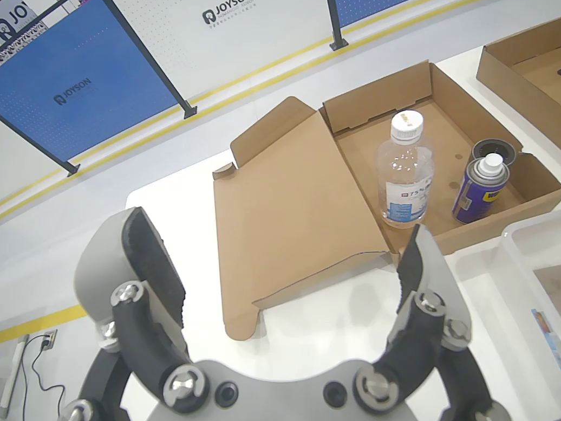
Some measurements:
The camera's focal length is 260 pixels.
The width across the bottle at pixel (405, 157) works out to 0.060 m.
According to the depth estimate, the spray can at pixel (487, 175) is 0.283 m from the camera.
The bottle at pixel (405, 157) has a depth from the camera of 0.278 m.
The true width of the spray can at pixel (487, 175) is 0.044 m.
